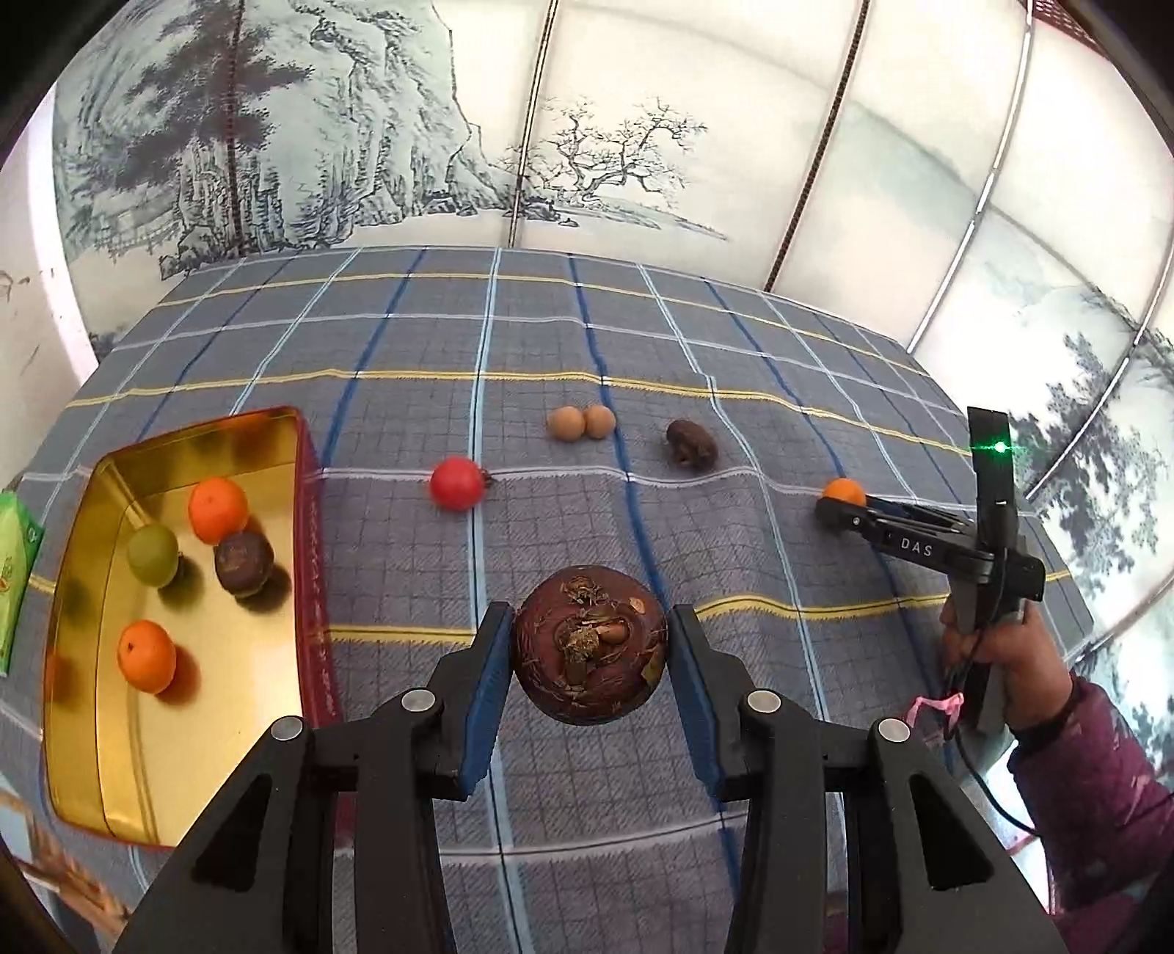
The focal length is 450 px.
Measured across, the dark brown fruit seen at x=588, y=647 comes to 39 mm.
Ranking the dark brown fruit seen at x=588, y=647 and the orange seen at x=218, y=505 by depth, the farther comes out as the orange.
